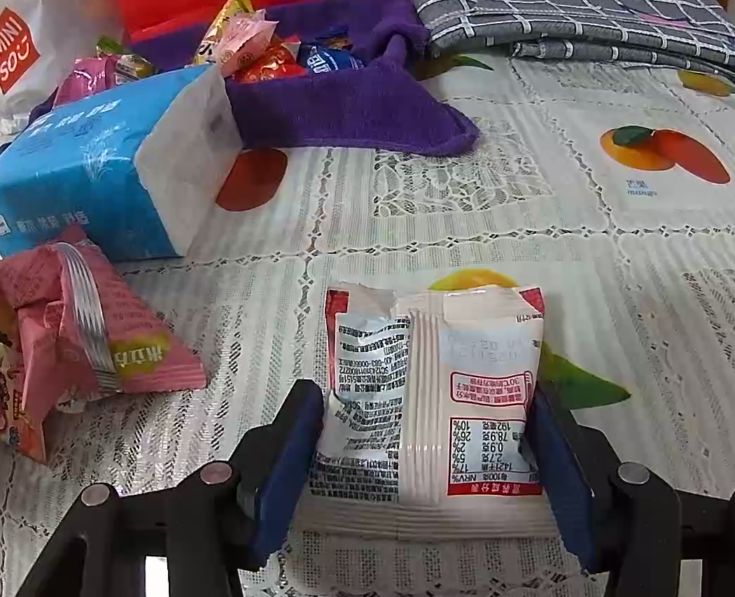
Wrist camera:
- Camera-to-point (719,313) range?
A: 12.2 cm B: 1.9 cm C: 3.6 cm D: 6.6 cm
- A
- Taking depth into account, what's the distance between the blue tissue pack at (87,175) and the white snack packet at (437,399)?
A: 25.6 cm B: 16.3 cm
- B
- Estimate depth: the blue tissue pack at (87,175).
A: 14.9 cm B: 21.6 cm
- A
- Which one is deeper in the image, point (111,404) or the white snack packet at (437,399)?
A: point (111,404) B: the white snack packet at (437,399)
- A
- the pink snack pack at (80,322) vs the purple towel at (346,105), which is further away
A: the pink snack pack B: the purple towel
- B
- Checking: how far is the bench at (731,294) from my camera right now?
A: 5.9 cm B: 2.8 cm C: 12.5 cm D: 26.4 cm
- C
